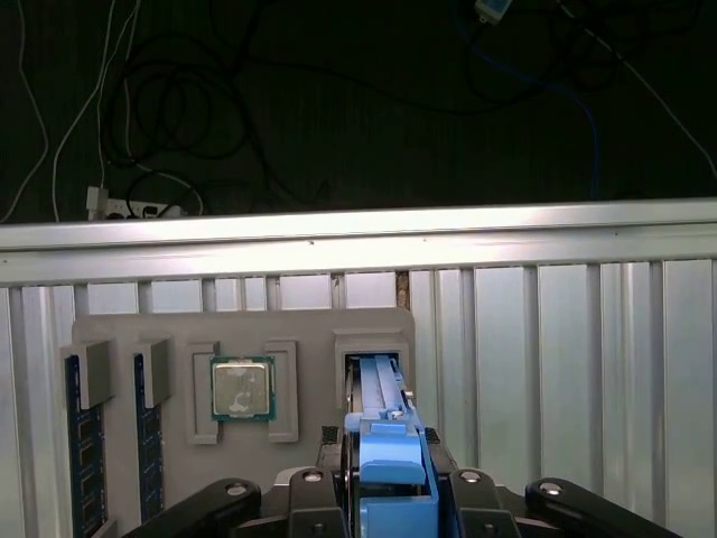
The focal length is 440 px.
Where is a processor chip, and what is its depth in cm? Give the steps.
Pixel: (243, 390)
Opposite edges: (211, 389), (274, 387)
Apparent size = √((274 − 211)² + (389 − 387)²) = 63 px
Physical size ≈ 3.6 cm
Distance = focal length × physical size ÷ apparent size = 440 × 3.6 ÷ 63 = 25.1 cm
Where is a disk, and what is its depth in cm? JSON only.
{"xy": [392, 455], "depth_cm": 11.7}
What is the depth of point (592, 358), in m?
0.278
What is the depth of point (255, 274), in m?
0.272
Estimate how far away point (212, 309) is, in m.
0.271
